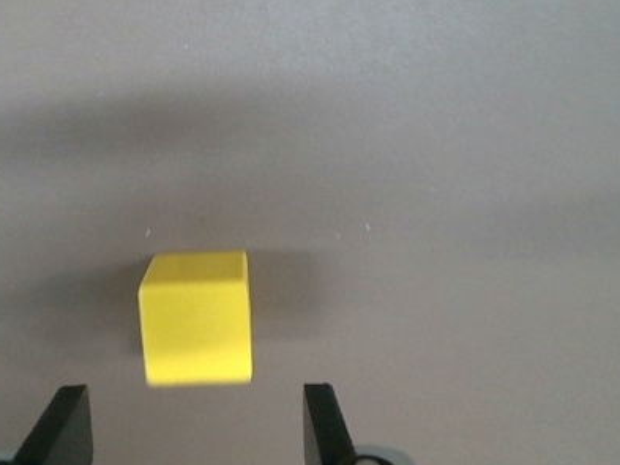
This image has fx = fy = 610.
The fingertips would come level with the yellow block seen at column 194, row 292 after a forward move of 11 centimeters.
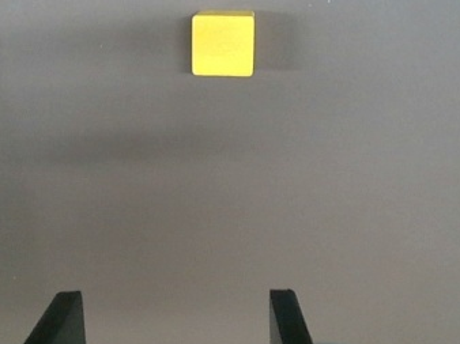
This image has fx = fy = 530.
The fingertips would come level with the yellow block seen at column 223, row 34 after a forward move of 28 centimeters.
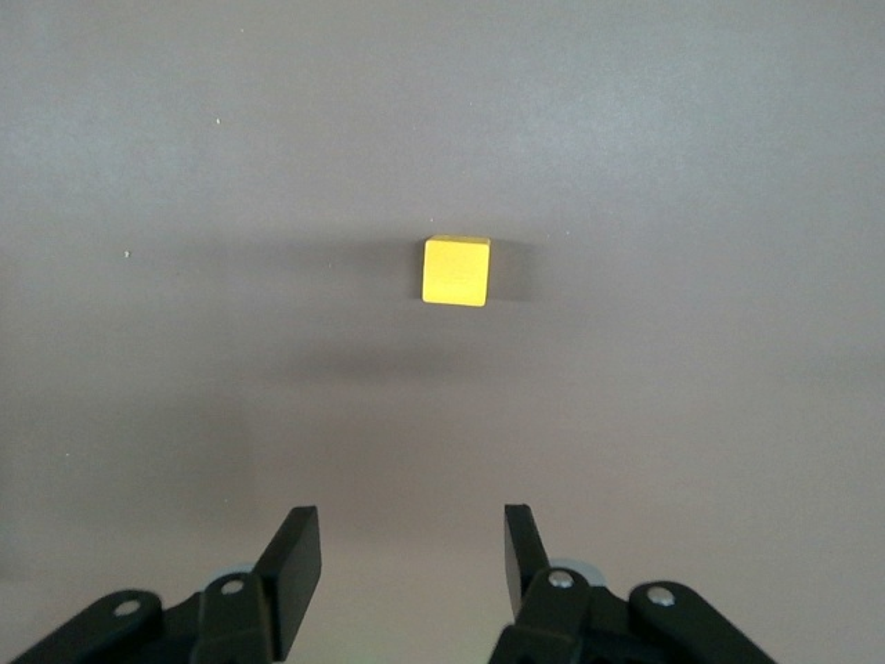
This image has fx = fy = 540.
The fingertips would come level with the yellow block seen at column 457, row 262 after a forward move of 27 centimeters.
